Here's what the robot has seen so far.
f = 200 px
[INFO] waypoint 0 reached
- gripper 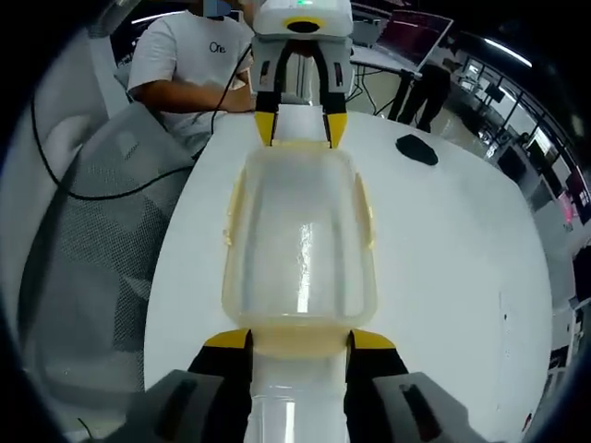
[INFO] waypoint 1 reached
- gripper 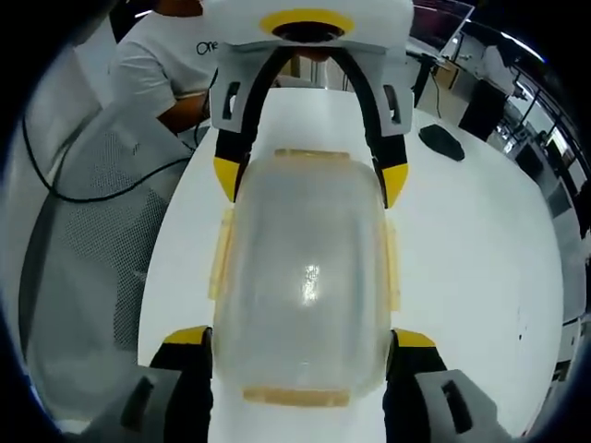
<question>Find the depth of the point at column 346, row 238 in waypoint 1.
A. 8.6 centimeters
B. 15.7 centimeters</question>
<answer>B.</answer>
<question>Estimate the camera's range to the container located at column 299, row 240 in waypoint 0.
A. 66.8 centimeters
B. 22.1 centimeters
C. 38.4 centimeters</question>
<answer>B.</answer>
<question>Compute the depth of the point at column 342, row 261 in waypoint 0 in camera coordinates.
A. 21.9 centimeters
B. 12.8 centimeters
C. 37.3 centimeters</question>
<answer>A.</answer>
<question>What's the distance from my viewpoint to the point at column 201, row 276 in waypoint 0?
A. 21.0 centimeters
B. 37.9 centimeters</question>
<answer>A.</answer>
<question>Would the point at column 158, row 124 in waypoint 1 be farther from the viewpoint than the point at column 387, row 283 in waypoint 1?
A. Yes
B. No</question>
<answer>A.</answer>
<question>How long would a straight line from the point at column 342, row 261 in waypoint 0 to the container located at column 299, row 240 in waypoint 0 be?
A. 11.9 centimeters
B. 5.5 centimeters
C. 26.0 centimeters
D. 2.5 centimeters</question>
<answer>B.</answer>
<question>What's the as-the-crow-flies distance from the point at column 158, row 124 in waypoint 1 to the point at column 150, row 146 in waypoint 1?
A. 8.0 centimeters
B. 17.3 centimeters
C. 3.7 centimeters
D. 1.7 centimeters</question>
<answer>C.</answer>
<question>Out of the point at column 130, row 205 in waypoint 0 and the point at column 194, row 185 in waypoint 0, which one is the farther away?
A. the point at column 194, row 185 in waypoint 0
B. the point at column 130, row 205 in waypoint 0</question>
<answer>A.</answer>
